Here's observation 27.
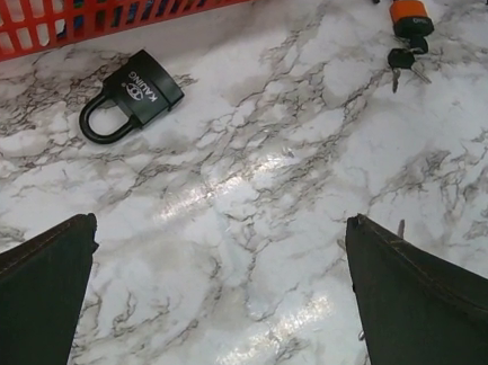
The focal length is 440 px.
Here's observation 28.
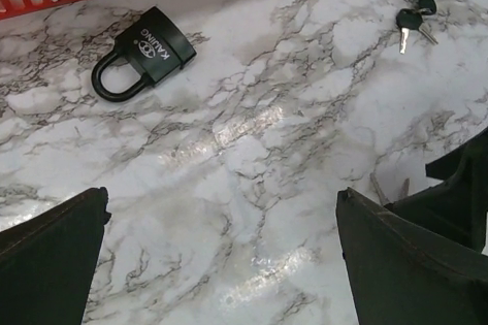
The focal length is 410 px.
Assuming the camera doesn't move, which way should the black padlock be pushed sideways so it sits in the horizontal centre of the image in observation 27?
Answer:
Right
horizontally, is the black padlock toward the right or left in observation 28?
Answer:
Left
